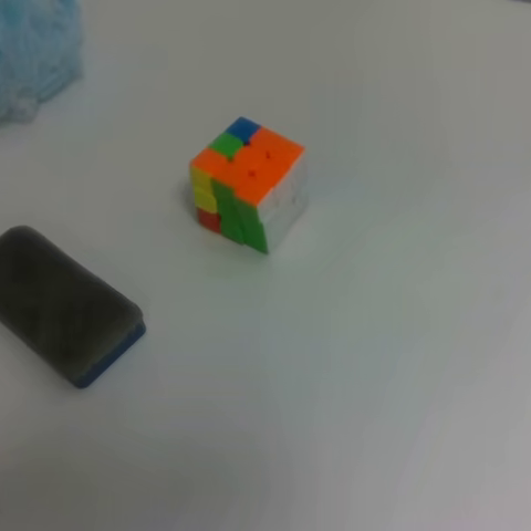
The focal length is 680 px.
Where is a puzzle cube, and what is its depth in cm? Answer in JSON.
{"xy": [249, 184], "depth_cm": 42.1}
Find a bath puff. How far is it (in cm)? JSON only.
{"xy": [14, 56], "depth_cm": 49.6}
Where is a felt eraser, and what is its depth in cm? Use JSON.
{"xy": [51, 304], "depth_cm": 41.5}
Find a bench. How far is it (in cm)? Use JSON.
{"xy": [454, 221], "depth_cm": 47.1}
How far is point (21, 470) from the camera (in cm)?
37.8
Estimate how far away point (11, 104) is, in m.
0.515
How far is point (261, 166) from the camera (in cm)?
42.7
